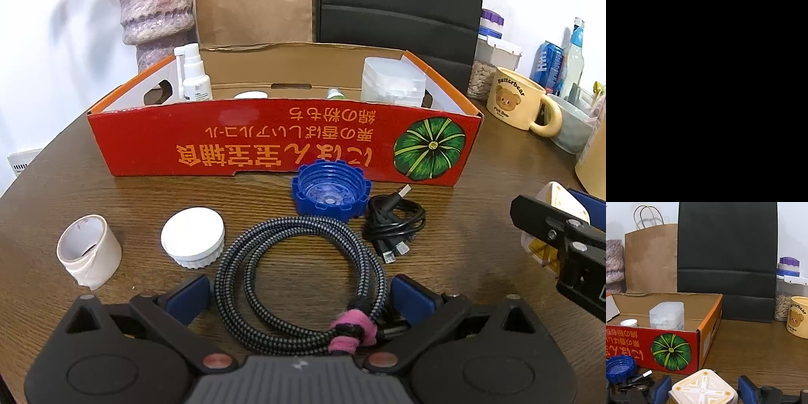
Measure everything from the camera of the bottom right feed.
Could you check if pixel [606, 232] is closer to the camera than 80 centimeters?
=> yes
